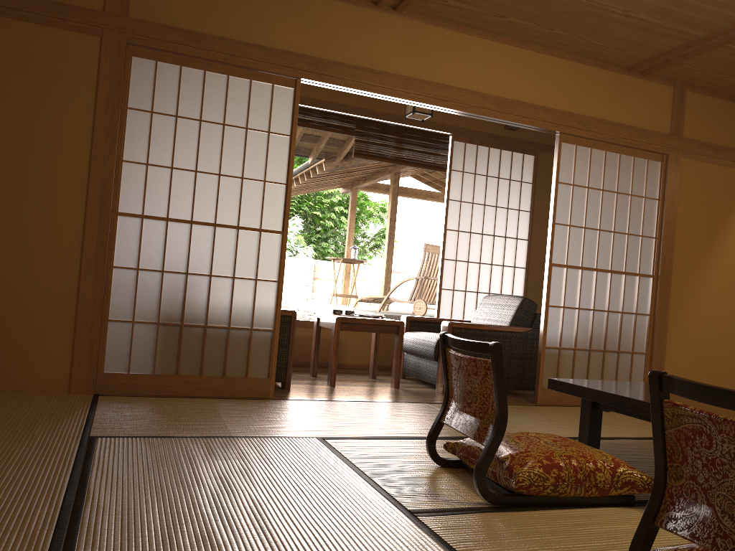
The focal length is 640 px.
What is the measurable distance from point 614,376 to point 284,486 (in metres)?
6.60

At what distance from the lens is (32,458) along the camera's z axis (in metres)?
2.21

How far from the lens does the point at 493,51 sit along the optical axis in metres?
4.30

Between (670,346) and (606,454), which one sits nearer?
(606,454)

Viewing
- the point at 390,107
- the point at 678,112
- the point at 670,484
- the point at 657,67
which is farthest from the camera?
the point at 390,107

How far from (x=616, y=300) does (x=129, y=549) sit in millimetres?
7622

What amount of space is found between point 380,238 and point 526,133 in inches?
588

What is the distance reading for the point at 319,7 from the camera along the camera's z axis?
12.7 ft

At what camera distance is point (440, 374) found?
15.3 feet

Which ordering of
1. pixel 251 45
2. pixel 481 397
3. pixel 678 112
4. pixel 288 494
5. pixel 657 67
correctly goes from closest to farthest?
pixel 288 494, pixel 481 397, pixel 251 45, pixel 657 67, pixel 678 112

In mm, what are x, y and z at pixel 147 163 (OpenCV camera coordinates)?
(-1233, -701, 3566)

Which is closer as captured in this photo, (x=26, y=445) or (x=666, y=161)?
(x=26, y=445)

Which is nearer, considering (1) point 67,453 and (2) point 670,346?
(1) point 67,453

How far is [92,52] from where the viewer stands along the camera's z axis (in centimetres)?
343

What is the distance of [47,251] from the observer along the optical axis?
11.1 ft

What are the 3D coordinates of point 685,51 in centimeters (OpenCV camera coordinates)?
(216, -161, 431)

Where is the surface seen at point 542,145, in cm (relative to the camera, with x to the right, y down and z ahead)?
(177, -145, 643)

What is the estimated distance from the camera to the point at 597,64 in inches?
181

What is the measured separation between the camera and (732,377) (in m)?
5.14

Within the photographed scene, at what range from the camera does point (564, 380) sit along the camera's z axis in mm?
2889

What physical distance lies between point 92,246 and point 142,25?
1.25 metres

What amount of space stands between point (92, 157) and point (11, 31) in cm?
73

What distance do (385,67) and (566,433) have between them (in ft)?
8.08
